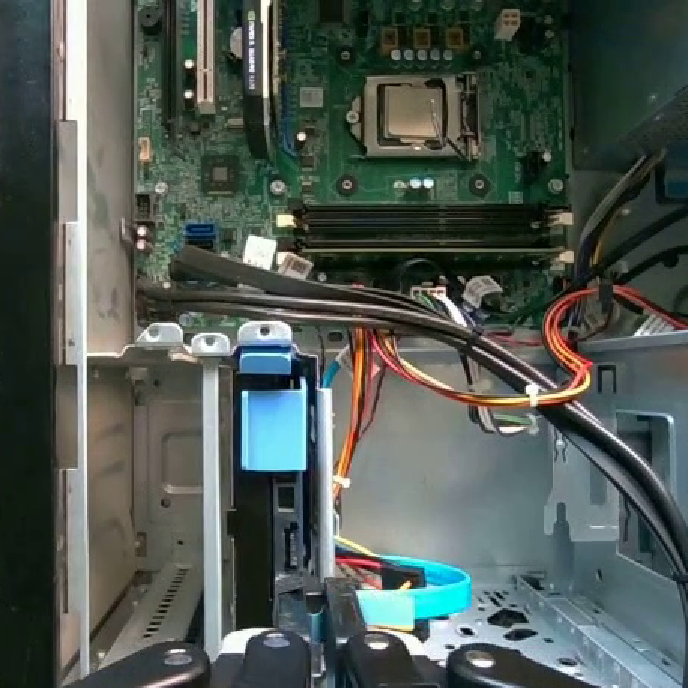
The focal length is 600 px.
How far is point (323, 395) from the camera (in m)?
0.20
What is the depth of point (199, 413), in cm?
34.7
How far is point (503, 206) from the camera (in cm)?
32.8
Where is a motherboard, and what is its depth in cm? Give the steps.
Position in the image: (371, 138)
Endpoints: (137, 147), (567, 147)
Apparent size = 567 − 137 = 430 px
Actual size ≈ 24.4 cm
Depth = focal length × actual size ÷ apparent size = 600 × 24.4 ÷ 430 = 34.0 cm
